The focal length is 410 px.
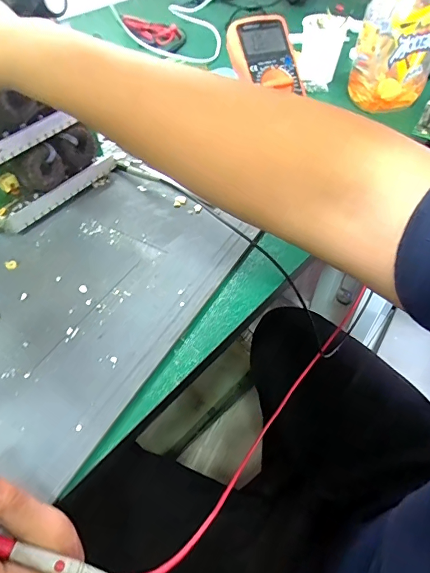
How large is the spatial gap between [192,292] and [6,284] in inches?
7.07

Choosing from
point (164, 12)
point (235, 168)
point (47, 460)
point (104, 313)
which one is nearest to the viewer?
point (235, 168)

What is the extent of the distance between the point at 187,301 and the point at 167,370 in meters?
0.07

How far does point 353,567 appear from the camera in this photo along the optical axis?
1.201ft

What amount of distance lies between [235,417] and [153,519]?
25.19 inches

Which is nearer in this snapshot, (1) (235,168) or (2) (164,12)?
(1) (235,168)

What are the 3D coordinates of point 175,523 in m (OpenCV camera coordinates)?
(-0.046, 0.274, 0.474)

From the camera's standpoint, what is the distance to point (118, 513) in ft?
1.50

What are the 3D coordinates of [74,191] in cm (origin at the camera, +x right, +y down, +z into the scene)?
(-16.2, -11.0, 47.4)

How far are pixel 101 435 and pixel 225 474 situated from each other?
872mm

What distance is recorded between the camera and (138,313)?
0.37 metres

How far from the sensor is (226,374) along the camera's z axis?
44.13 inches

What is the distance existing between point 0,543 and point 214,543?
266mm

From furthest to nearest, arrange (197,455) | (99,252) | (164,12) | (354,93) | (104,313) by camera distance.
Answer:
1. (197,455)
2. (164,12)
3. (354,93)
4. (99,252)
5. (104,313)

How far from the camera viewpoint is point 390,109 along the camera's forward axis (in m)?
0.63

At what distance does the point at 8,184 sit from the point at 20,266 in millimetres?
91

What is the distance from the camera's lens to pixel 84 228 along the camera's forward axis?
45.0 centimetres

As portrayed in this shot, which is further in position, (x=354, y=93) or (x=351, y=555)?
(x=354, y=93)

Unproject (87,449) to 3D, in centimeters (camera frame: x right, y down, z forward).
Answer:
(-9.1, 11.6, 29.2)

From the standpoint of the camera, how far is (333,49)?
70.7cm

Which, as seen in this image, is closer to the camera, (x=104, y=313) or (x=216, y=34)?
(x=104, y=313)

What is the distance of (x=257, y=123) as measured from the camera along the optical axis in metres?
0.24

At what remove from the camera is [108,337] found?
0.35 m
